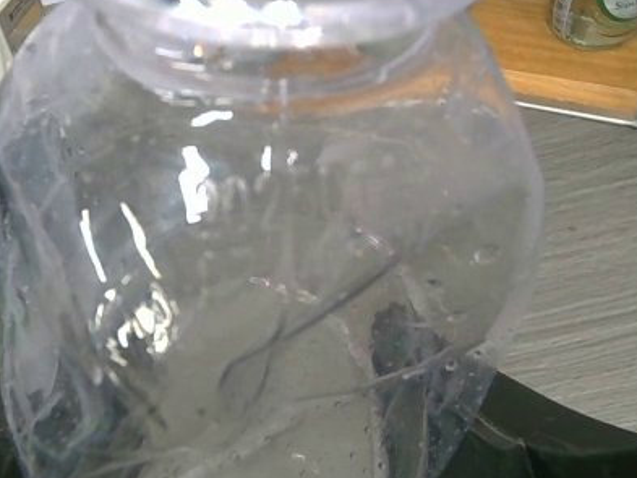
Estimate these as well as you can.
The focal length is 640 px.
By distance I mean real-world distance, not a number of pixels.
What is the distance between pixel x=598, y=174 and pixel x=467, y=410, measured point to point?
36.5cm
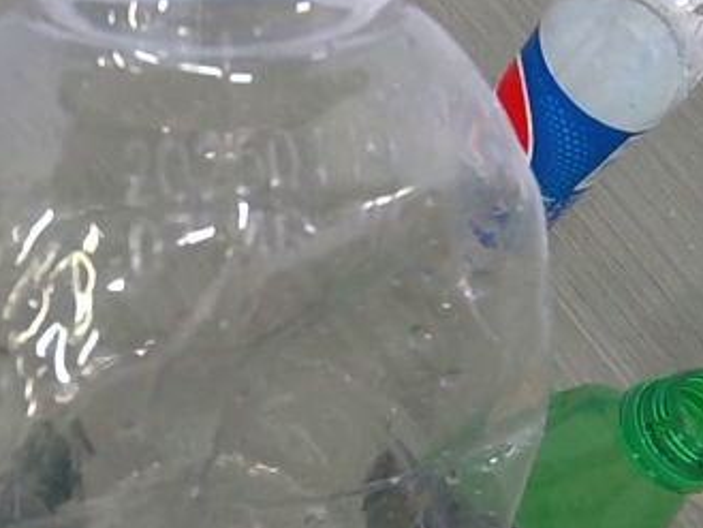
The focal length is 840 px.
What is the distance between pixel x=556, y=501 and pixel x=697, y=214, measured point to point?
29.9cm
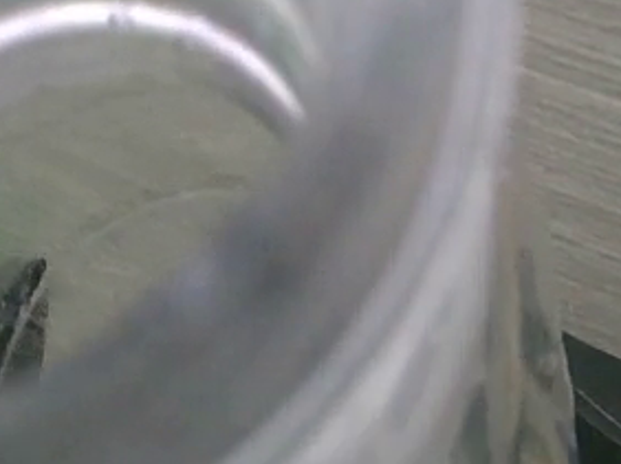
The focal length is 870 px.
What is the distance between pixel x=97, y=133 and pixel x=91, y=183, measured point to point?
1.6cm
